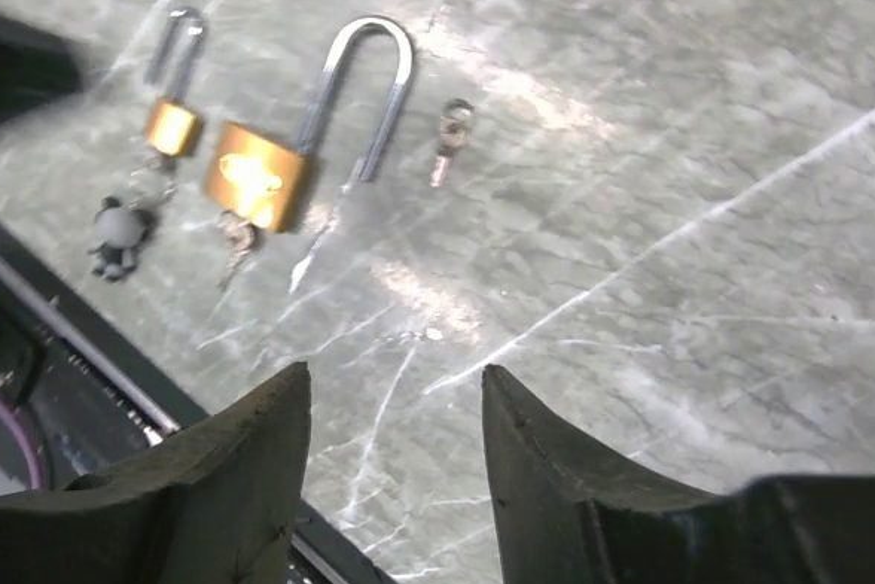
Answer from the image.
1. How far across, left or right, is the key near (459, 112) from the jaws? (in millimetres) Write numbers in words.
Right by twenty-five millimetres.
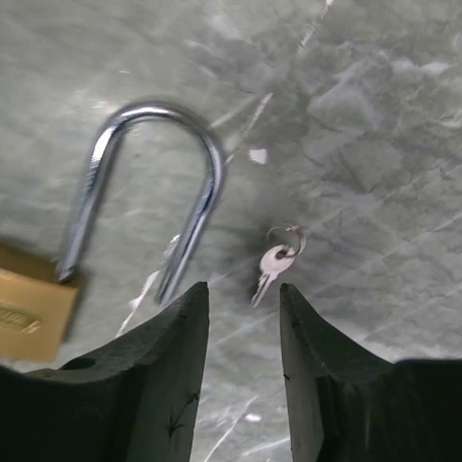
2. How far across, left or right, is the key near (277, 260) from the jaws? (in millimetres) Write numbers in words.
Right by fourteen millimetres.
